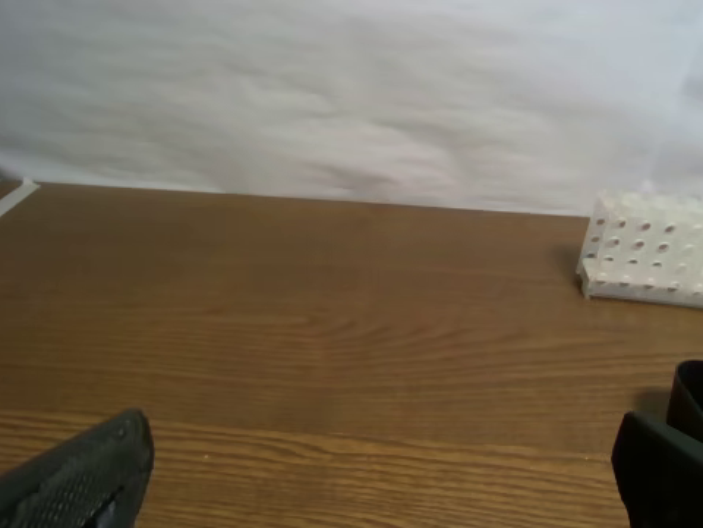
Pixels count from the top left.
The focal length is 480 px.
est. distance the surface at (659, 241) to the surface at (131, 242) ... 54.2 cm
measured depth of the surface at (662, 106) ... 53.1 cm
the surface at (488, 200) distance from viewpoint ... 61.7 cm
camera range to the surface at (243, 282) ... 47.1 cm
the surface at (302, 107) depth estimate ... 59.3 cm
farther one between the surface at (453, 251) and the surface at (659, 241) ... The surface at (453, 251)
